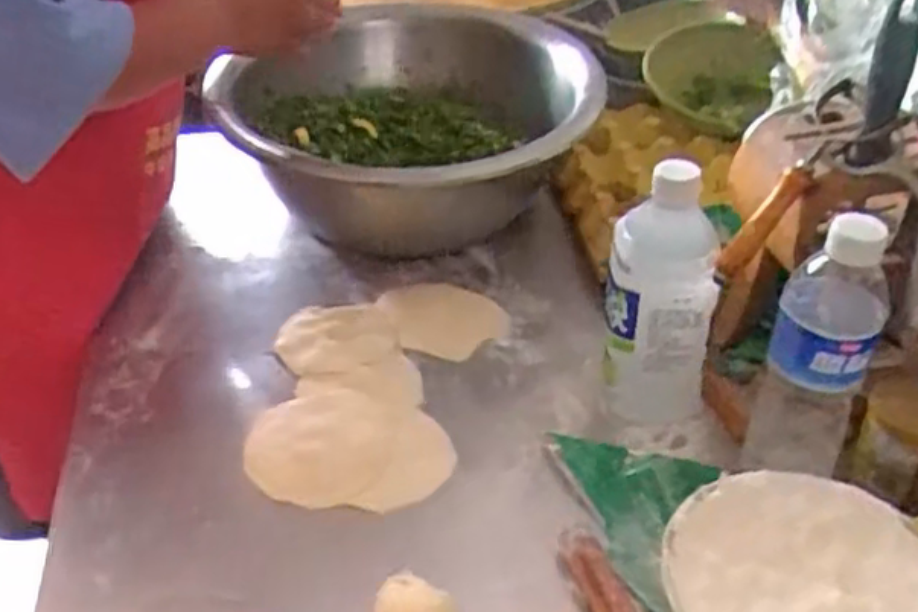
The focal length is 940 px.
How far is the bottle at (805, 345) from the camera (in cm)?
62.8
